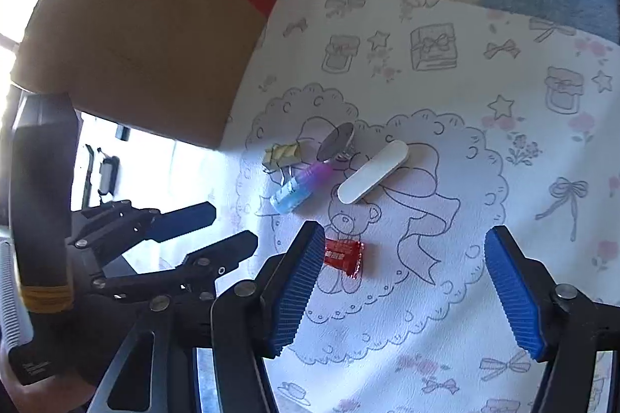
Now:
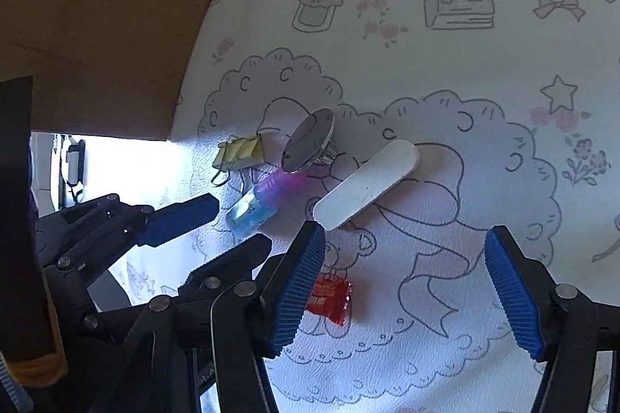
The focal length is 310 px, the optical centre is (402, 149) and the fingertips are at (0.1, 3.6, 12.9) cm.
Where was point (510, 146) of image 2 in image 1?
[469, 142]
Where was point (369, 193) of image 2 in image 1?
[375, 178]
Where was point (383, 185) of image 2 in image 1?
[385, 172]
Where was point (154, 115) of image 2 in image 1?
[208, 130]
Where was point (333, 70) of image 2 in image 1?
[351, 98]
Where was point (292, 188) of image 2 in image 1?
[324, 175]
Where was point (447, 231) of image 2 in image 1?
[429, 201]
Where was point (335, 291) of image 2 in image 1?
[351, 249]
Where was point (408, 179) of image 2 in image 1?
[402, 167]
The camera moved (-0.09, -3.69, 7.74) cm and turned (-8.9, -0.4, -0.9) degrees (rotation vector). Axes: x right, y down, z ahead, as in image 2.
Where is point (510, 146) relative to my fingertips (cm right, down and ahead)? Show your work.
Same point in image 1: (469, 142)
Lens distortion: small
Without the rotation = (469, 142) rotated by (8.9, 0.4, 0.9) degrees = (473, 94)
Parallax in y = 94 - 146 = -52 px
Pixels from centre = 94 - 149 = -55 px
Depth = (focal length · move down - pixels from centre · move ahead) / parallax = (310 · (-3.69) - (-55) · 7.74) / (-52) = (-1143.9 - (-425.7)) / (-52) = -718.2 / (-52) = 13.8 cm
Right of the camera ≈ 5.0 cm
Down from the camera ≈ -0.1 cm
Offset = (right, down, depth) - fingertips = (5.0, -0.1, 13.8) - (0.1, 3.6, 12.9) = (4.9, -3.7, 0.9) cm
Between the fingers? no
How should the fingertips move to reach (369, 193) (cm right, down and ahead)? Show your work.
Same point in image 1: (375, 178)
Lens distortion: small
Without the rotation = (375, 178) rotated by (8.9, 0.4, 0.9) degrees = (377, 129)
Parallax in y = 129 - 193 = -64 px
Pixels from centre = 129 - 149 = -20 px
Depth = (focal length · move down - pixels from centre · move ahead) / parallax = (310 · (-3.69) - (-20) · 7.74) / (-64) = (-1143.9 - (-154.8)) / (-64) = -989.1 / (-64) = 15.5 cm
Right of the camera = (x - centre x) · depth / focal length = (369 - 402) · 15.5 / 310 = -1.6 cm
Down from the camera = (y - centre y) · depth / focal length = (193 - 149) · 15.5 / 310 = 2.2 cm
Offset = (right, down, depth) - fingertips = (-1.6, 2.2, 15.5) - (0.1, 3.6, 12.9) = (-1.7, -1.4, 2.6) cm
Between the fingers? no
